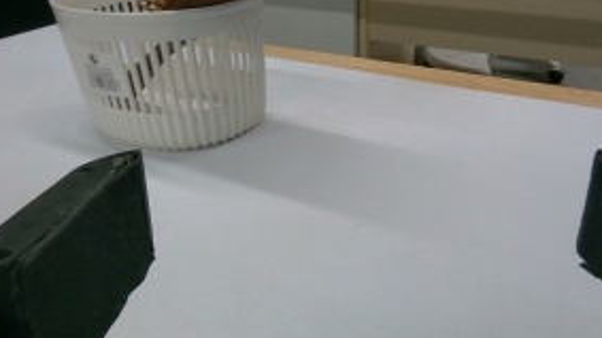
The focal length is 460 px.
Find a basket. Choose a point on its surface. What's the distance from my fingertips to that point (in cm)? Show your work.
Where the fingertips would meet: at (358, 164), depth ≈ 11.2 cm
Basket: at (169, 64), depth ≈ 29.8 cm
Ahead = object depth − fingertip depth = 29.8 − 11.2 = 18.6 cm
Right of the fingertips ≈ -10.7 cm
Down from the fingertips ≈ -5.4 cm
Total distance = √(ahead² + right² + down²) = √(18.6² + (-10.7)² + (-5.4)²) = 22.1 cm
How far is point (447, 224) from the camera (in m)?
0.25
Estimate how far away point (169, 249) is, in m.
0.24
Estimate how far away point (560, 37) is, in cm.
131.3
